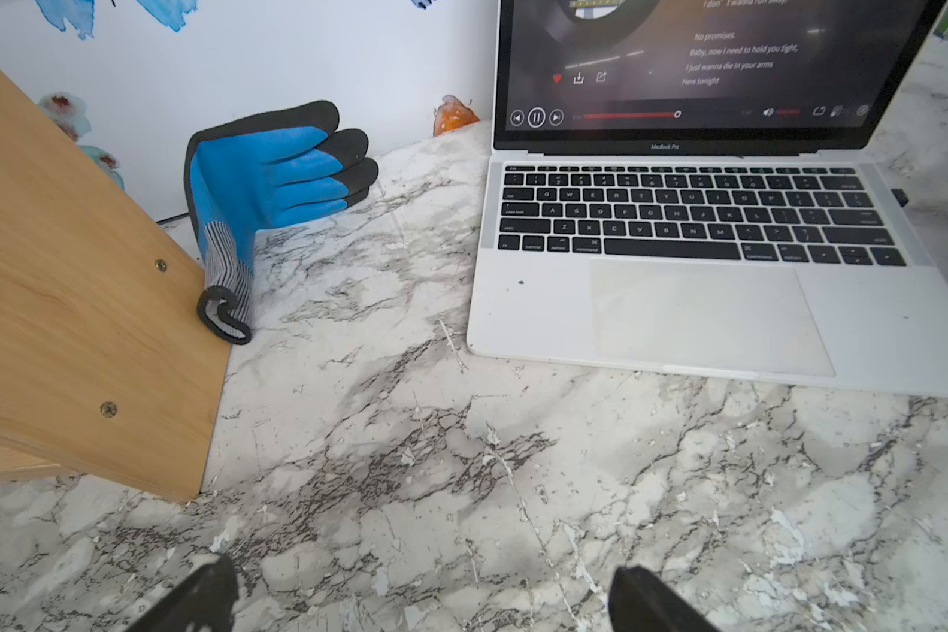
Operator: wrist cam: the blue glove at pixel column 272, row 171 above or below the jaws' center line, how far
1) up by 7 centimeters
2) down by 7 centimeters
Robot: 1) up by 7 centimeters
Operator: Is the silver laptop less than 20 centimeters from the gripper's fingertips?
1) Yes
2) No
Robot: 2) No
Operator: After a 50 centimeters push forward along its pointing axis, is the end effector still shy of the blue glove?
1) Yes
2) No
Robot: 2) No
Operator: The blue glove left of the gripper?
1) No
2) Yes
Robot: 2) Yes
